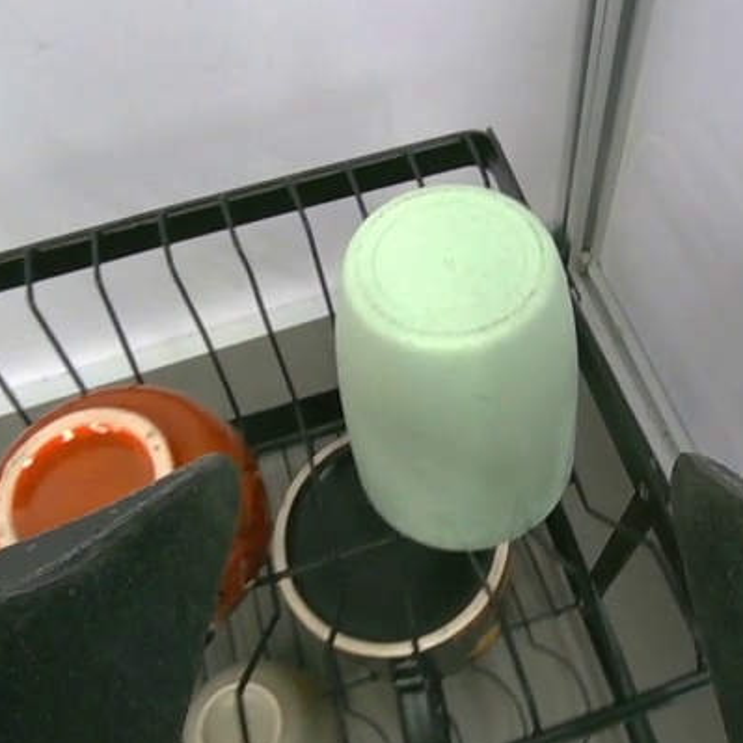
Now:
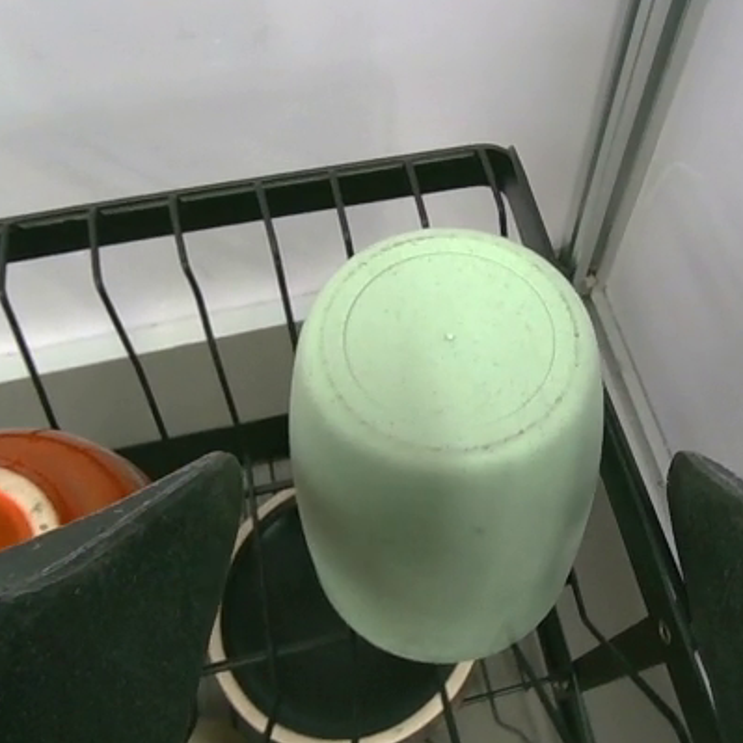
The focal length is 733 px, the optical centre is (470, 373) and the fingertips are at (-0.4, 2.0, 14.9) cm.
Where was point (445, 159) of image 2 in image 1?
[438, 146]
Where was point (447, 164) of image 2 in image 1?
[440, 151]
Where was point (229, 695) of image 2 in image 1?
[292, 605]
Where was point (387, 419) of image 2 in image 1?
[410, 318]
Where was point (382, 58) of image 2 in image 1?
[374, 76]
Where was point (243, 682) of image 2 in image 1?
[304, 593]
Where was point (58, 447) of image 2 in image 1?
[157, 396]
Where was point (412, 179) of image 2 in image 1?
[413, 166]
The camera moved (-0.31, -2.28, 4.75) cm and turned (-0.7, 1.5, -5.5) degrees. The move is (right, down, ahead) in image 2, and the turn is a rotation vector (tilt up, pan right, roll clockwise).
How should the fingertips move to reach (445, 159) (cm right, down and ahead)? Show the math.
In image 1: (438, 146)
Lens distortion: small
Corrected for the turn = (438, 146) rotated by (0.7, -1.5, 5.5) degrees = (441, 133)
Shift in y = 133 - 159 = -26 px
Pixels from centre = 133 - 373 = -240 px
Depth = (focal length · move down - pixels from centre · move ahead) / shift = (733 · (-2.28) - (-240) · 4.75) / (-26) = (-1671.24 - (-1140)) / (-26) = -531.24 / (-26) = 20.4 cm
Right of the camera = (x - centre x) · depth / focal length = (445 - 470) · 20.4 / 733 = -0.7 cm
Down from the camera = (y - centre y) · depth / focal length = (159 - 373) · 20.4 / 733 = -6.0 cm
Offset = (right, down, depth) - fingertips = (-0.7, -6.0, 20.4) - (-0.4, 2.0, 14.9) = (-0.3, -8.0, 5.5) cm
Would the fingertips close on that exact spot? no
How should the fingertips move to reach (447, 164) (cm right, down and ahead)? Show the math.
In image 1: (440, 151)
Lens distortion: small
Corrected for the turn = (440, 151) rotated by (0.7, -1.5, 5.5) degrees = (443, 138)
Shift in y = 138 - 164 = -26 px
Pixels from centre = 138 - 373 = -235 px
Depth = (focal length · move down - pixels from centre · move ahead) / shift = (733 · (-2.28) - (-235) · 4.75) / (-26) = (-1671.24 - (-1116.25)) / (-26) = -554.99 / (-26) = 21.3 cm
Right of the camera = (x - centre x) · depth / focal length = (447 - 470) · 21.3 / 733 = -0.7 cm
Down from the camera = (y - centre y) · depth / focal length = (164 - 373) · 21.3 / 733 = -6.1 cm
Offset = (right, down, depth) - fingertips = (-0.7, -6.1, 21.3) - (-0.4, 2.0, 14.9) = (-0.3, -8.1, 6.4) cm
Would the fingertips close on that exact spot? no
